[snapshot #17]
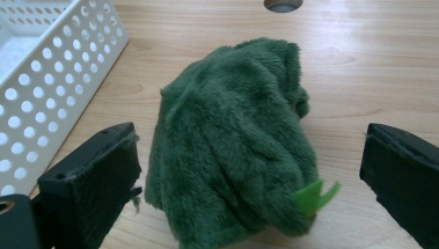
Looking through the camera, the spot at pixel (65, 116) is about 24.2 cm away.
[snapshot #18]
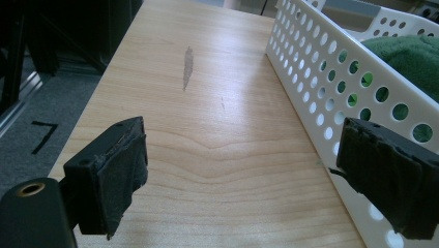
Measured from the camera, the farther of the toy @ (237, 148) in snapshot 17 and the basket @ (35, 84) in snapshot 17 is the basket.
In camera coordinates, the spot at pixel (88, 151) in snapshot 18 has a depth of 6.7 cm.
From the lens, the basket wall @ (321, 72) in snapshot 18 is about 18.4 cm away.
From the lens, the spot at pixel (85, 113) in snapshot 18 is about 16.1 cm away.
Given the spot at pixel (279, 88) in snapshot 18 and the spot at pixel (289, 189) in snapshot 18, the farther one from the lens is the spot at pixel (279, 88) in snapshot 18.
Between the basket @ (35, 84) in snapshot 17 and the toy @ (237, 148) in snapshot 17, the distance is 18.2 cm.
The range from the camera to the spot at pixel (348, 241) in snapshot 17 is 16.4 cm.
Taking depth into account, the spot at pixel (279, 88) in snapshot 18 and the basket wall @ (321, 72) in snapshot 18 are 6.8 cm apart.
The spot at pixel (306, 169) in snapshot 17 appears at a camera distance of 12.8 cm.
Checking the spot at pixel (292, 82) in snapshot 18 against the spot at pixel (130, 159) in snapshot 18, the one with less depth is the spot at pixel (130, 159) in snapshot 18.
